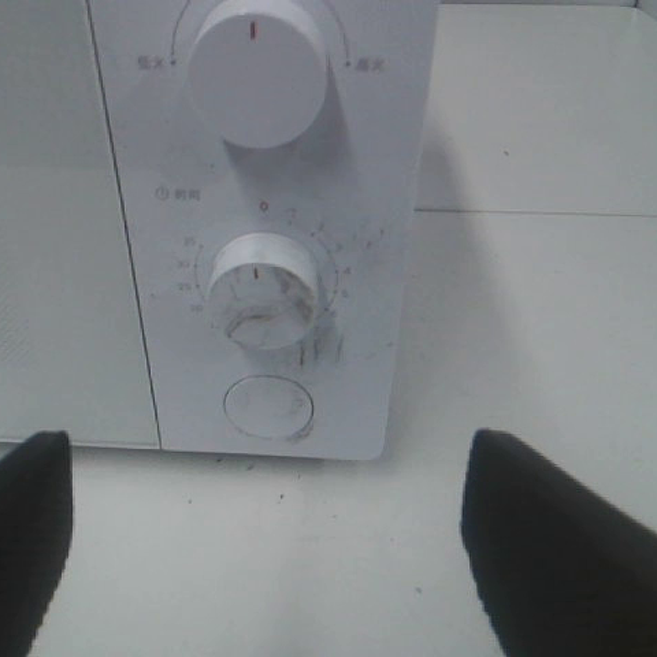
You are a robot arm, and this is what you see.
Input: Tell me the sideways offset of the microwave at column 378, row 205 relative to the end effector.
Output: Right 0.036 m
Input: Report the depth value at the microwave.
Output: Roughly 0.215 m
